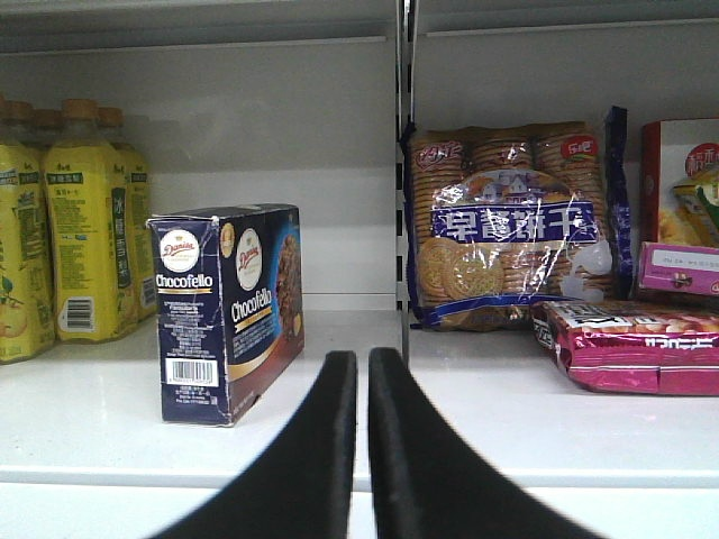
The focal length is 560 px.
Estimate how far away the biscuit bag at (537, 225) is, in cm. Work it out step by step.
Physical span ≈ 17.3 cm
Edges: (409, 232), (608, 222)
Apparent span = √((608 - 409)² + (232 - 222)²) = 199 px
Depth = focal length × physical span / apparent span = 560 × 17.3 / 199 = 48.7 cm
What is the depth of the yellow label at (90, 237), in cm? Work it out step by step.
Physical span ≈ 17.0 cm
Edges: (83, 146), (98, 340)
Apparent span = √((98 - 83)² + (340 - 146)²) = 195 px
Depth = focal length × physical span / apparent span = 560 × 17.0 / 195 = 48.8 cm
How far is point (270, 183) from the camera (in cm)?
59.4
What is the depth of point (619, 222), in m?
0.506
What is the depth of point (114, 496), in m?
0.266
